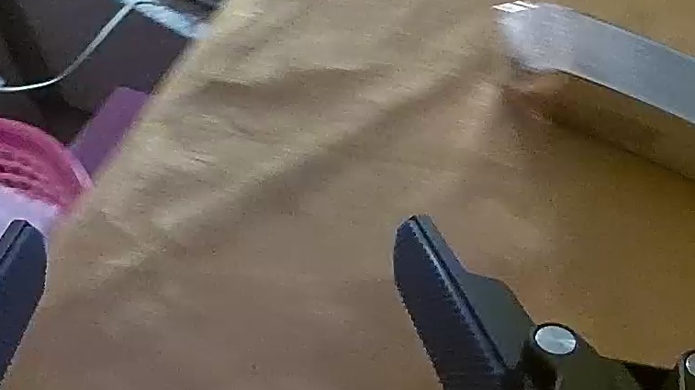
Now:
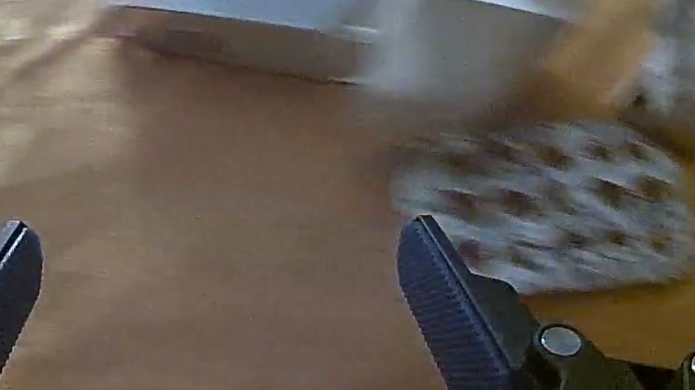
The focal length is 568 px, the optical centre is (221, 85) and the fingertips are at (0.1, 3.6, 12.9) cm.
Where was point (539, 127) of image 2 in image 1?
out of view
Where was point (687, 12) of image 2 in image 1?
out of view
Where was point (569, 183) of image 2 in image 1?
out of view
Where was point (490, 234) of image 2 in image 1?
out of view
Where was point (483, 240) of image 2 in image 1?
out of view
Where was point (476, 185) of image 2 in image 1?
out of view
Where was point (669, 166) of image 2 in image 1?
out of view
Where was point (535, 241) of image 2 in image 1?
out of view
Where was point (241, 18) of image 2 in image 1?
[687, 119]
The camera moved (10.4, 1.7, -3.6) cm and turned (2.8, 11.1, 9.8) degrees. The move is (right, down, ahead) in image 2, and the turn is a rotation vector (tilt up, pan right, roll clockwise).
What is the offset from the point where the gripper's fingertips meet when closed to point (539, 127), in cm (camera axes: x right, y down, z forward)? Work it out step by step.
Match in image 1: out of view, so can't triangulate
Depth by eye ≈ 15.5 cm
Right of the camera ≈ 9.8 cm
Down from the camera ≈ 1.3 cm
Offset = (right, down, depth) - fingertips = (9.8, 1.3, 15.5) - (0.1, 3.6, 12.9) = (9.7, -2.3, 2.6) cm
Between the fingers? no
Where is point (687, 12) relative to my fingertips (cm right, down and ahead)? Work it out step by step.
Match in image 1: out of view, so can't triangulate
Depth by eye ≈ 14.8 cm
Right of the camera ≈ 16.4 cm
Down from the camera ≈ -2.6 cm
Offset = (right, down, depth) - fingertips = (16.4, -2.6, 14.8) - (0.1, 3.6, 12.9) = (16.3, -6.2, 1.9) cm
Between the fingers? no
